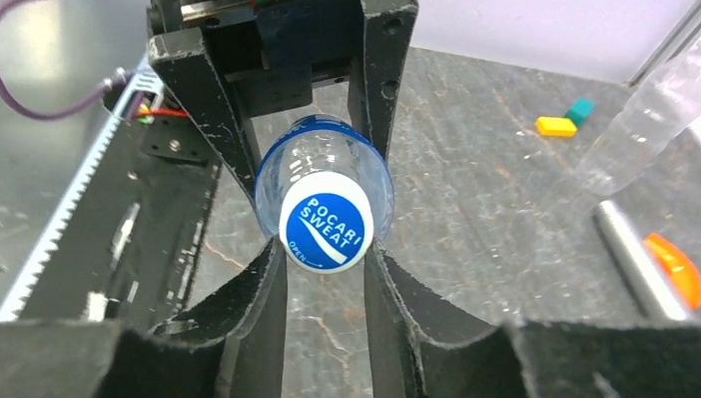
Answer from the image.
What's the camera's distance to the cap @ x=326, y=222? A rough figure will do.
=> Depth: 13 cm.
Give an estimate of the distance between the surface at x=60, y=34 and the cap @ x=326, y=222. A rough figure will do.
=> About 58 cm apart.
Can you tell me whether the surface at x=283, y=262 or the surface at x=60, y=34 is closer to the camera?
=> The surface at x=283, y=262 is closer.
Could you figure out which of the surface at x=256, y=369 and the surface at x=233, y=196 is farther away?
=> I think the surface at x=233, y=196.
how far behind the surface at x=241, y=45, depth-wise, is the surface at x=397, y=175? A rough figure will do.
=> My estimate is 31 cm.
